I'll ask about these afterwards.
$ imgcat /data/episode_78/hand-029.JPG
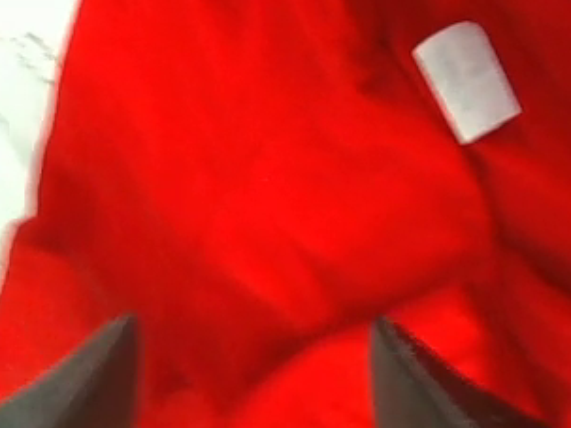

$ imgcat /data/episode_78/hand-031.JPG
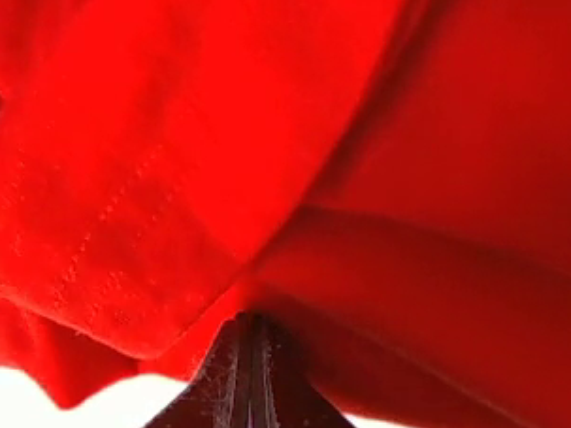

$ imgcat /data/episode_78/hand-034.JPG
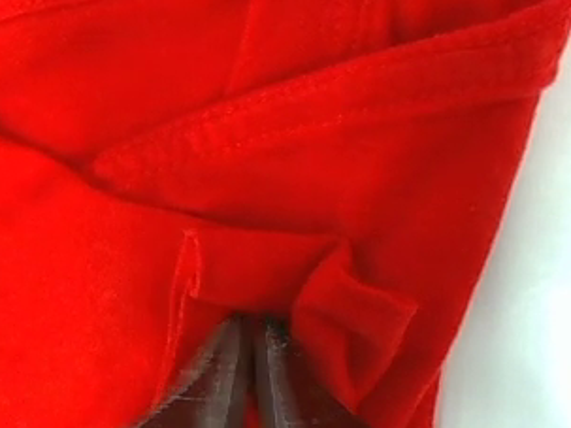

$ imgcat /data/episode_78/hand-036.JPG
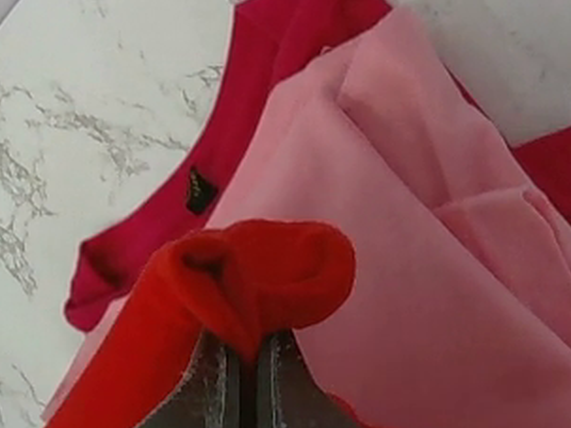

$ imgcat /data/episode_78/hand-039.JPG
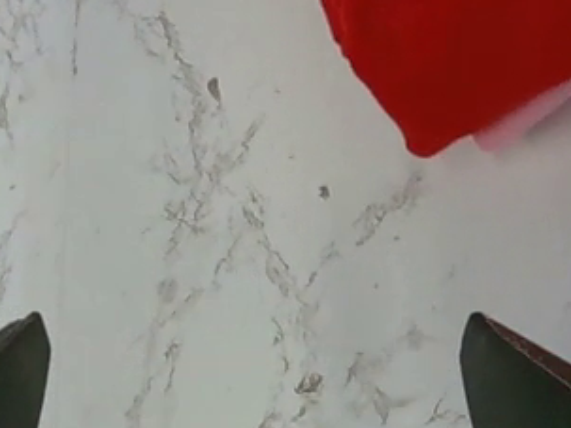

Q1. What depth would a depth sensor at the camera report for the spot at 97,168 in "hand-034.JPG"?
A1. roughly 0.152 m

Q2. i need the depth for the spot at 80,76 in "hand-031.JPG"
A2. roughly 0.110 m

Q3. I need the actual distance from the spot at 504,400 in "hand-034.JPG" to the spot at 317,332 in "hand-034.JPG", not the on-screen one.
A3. roughly 0.039 m

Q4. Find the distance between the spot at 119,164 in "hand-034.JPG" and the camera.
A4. roughly 0.150 m

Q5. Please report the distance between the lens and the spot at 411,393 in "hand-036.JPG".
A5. roughly 0.232 m

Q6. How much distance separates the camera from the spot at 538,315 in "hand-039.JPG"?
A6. roughly 0.261 m

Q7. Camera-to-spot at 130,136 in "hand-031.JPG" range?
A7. roughly 0.112 m

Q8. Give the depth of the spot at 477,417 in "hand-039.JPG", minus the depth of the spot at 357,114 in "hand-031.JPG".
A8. 0.044 m

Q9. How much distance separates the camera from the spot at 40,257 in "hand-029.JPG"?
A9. roughly 0.369 m

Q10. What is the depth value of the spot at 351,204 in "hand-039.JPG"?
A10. roughly 0.317 m

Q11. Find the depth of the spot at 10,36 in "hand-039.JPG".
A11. roughly 0.509 m

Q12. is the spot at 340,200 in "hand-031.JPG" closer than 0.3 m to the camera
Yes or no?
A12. yes

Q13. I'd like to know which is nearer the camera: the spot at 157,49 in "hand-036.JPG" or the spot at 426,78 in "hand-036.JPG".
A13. the spot at 426,78 in "hand-036.JPG"

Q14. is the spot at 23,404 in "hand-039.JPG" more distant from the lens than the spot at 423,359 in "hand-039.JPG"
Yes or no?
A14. no

